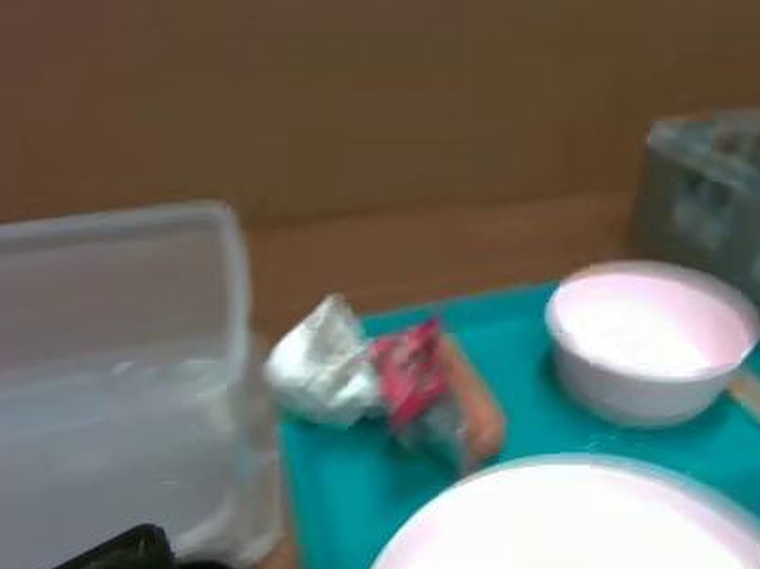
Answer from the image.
the white bowl at <655, 329> width across: 12 centimetres
range the pale pink bowl at <592, 530> to the white bowl at <655, 329>: 17 centimetres
